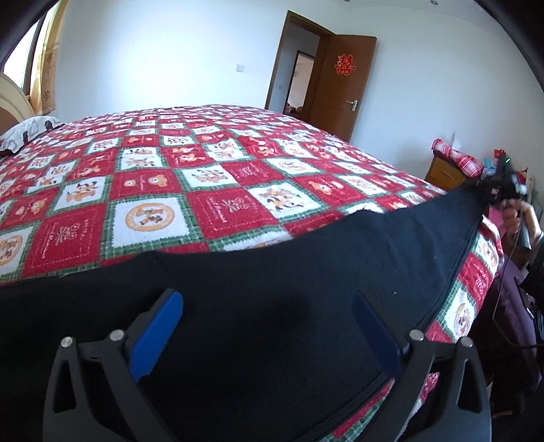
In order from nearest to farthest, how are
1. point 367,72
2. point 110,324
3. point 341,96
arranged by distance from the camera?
point 110,324 → point 367,72 → point 341,96

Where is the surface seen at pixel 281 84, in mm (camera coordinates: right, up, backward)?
(346, 3188, -3683)

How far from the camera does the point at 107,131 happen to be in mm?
467

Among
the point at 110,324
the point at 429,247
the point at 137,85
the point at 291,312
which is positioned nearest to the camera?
the point at 110,324

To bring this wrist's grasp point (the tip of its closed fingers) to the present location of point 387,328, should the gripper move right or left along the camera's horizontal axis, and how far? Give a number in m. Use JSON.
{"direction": "right", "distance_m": 0.049}

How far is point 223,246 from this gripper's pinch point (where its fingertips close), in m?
0.065

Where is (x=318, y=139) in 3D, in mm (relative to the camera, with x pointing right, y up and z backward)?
(209, 365, -744)

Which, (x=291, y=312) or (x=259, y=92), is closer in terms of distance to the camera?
(x=291, y=312)

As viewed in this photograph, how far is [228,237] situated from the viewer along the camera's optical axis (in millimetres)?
191

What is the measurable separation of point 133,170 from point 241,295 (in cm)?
26.9

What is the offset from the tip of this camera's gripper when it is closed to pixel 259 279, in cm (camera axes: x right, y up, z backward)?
(-0.4, 0.4, -0.3)

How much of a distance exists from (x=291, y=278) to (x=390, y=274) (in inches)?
4.34

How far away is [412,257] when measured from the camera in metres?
0.201

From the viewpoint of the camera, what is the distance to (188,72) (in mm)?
1597

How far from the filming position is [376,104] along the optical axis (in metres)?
1.923

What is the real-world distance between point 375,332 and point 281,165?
0.346 metres

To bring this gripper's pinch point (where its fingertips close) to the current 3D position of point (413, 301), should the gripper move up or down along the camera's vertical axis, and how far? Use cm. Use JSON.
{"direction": "down", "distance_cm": 3.3}

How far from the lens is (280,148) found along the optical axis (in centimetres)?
48.2

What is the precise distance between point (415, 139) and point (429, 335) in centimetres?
239.9

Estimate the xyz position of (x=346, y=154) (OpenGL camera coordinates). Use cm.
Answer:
(27.4, 26.1, -63.0)

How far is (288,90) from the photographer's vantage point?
12.595ft

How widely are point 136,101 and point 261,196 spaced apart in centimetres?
220.1

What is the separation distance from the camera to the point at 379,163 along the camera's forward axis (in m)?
0.649

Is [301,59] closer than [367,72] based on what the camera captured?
No

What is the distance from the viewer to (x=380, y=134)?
6.614 feet

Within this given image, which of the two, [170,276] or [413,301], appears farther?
[413,301]

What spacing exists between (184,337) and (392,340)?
0.096 meters
